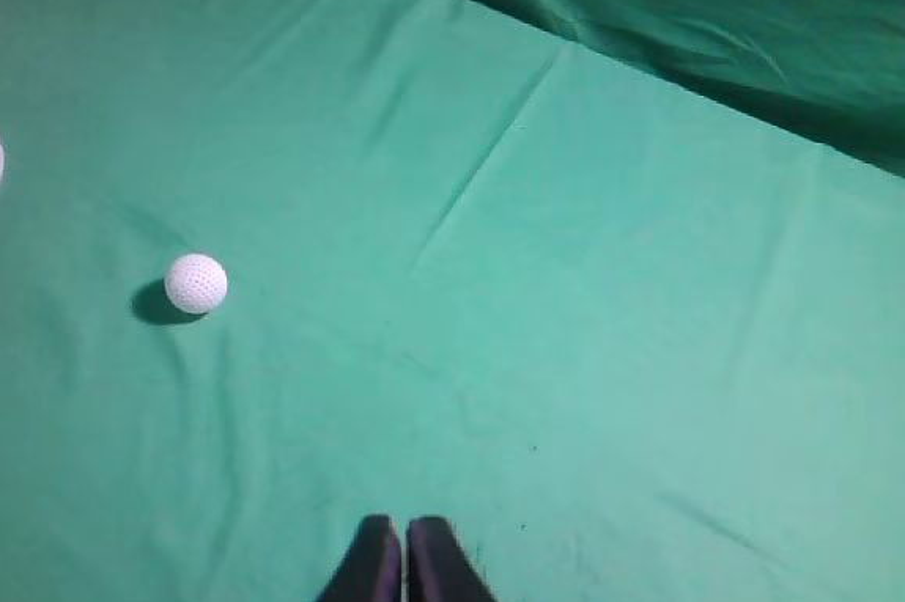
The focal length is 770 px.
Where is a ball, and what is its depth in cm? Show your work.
Position in the image: (197, 277)
Edge pixels: (174, 262), (218, 305)
Apparent size = sqrt((218 - 174)^2 + (305 - 262)^2) = 62 px
Actual size: about 4.0 cm
Distance = focal length * actual size / apparent size = 770 * 4.0 / 62 = 49.7 cm
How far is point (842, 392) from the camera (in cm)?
53.1
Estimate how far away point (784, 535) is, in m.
0.478
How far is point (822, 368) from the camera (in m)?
0.540
